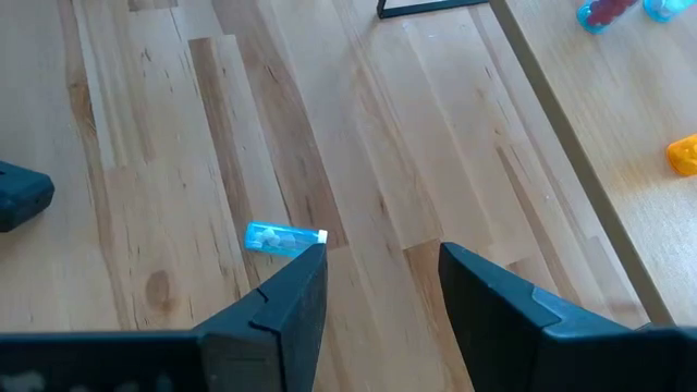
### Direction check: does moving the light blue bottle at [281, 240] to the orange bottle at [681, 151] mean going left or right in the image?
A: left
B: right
B

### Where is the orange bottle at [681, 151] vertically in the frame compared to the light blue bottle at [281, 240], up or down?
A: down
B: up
B

